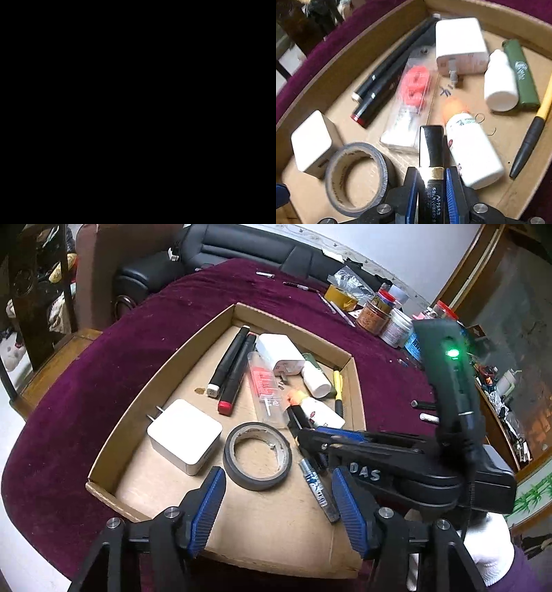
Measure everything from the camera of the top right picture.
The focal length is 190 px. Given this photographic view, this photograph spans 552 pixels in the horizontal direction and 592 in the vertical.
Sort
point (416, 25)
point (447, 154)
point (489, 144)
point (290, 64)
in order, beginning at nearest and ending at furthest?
point (489, 144) → point (447, 154) → point (416, 25) → point (290, 64)

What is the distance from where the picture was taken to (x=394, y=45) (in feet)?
0.716

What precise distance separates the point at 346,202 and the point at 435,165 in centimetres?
7.8

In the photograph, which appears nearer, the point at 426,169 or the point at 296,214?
the point at 426,169

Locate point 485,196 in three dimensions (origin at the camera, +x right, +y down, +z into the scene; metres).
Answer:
(0.048, 0.057, 0.112)

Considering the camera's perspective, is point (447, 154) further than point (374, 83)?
No

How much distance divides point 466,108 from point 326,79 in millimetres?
144

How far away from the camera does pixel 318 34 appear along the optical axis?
2.396ft

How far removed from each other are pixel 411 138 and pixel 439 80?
6.1 cm

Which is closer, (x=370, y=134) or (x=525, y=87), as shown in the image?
(x=525, y=87)

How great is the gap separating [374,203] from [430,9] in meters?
0.230

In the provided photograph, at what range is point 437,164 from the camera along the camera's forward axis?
114mm

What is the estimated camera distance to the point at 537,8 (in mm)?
197

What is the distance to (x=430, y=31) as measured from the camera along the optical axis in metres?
0.192

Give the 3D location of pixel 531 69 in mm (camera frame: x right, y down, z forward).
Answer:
(109, -42, 149)

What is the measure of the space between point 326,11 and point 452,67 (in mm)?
1613

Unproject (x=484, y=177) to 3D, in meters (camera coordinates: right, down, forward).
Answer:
(0.039, 0.036, 0.095)

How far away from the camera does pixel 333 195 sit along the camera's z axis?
124mm

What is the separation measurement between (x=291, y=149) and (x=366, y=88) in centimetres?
11.4

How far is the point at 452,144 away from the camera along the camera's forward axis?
4.59 inches

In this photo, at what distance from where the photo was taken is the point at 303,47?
69.6 cm

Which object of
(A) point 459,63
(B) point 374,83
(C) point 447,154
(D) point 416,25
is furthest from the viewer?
(D) point 416,25

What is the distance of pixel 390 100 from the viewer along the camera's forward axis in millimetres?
173
